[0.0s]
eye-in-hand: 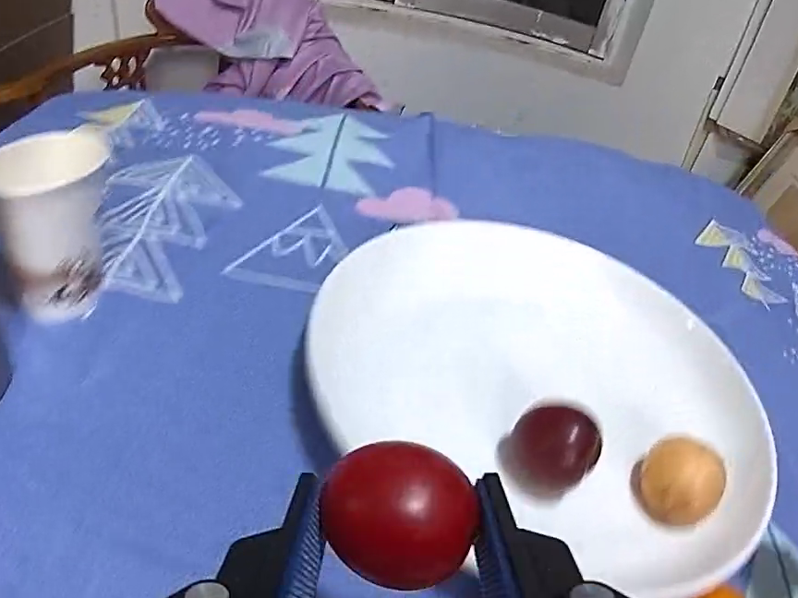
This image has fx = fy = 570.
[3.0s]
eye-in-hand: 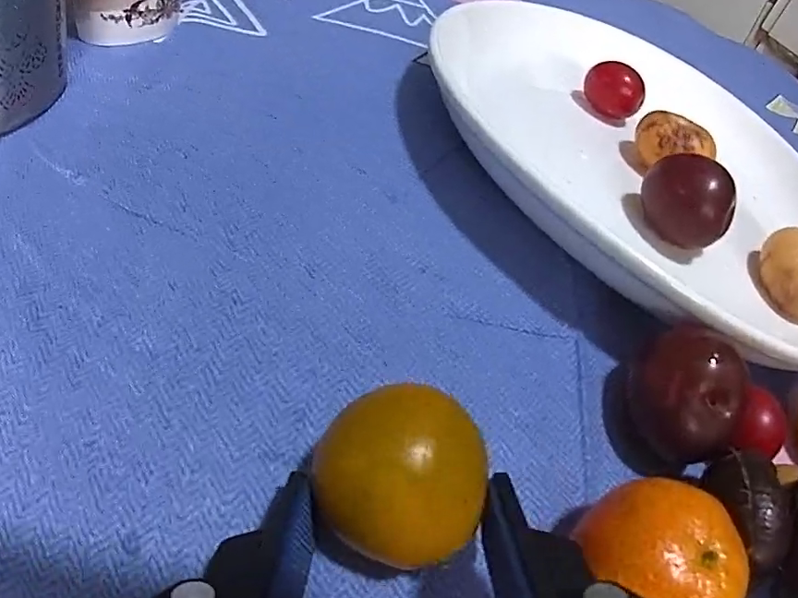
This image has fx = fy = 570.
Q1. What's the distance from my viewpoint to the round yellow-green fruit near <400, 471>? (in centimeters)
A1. Approximately 10.2 cm

